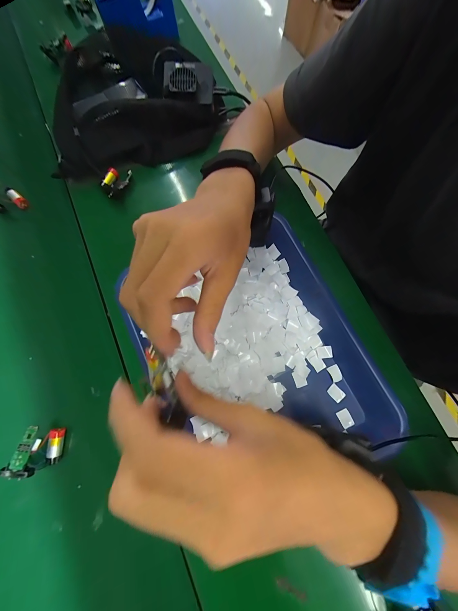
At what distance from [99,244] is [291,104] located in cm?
34.2

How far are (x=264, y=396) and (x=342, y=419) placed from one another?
0.101m

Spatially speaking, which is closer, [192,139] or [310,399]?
[310,399]

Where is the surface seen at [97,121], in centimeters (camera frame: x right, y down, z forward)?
(-19.7, -27.4, 34.2)

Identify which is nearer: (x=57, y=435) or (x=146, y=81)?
(x=57, y=435)

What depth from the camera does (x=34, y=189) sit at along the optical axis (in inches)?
14.96

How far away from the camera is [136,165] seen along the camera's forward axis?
1.262 feet

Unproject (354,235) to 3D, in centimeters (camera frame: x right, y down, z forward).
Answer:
(19.2, -10.7, 35.2)

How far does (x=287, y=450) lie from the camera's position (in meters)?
0.122

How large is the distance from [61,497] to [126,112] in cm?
51.1

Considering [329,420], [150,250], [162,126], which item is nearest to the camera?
[150,250]

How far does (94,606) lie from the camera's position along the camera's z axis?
1.111ft

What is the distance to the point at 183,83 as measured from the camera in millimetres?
345

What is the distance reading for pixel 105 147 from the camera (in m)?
0.354

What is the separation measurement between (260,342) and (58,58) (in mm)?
628

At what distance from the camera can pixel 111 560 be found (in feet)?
1.226

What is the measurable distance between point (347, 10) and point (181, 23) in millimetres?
1437

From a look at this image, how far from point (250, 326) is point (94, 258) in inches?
11.90

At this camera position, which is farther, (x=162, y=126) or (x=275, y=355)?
(x=162, y=126)

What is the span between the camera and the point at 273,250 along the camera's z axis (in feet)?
1.091

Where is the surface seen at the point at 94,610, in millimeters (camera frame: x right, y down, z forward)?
(-197, 447, 336)

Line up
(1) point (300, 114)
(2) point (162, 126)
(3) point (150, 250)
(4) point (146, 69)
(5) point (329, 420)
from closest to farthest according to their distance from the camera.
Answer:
1. (3) point (150, 250)
2. (1) point (300, 114)
3. (5) point (329, 420)
4. (2) point (162, 126)
5. (4) point (146, 69)

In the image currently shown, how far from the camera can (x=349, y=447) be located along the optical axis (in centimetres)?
18.6
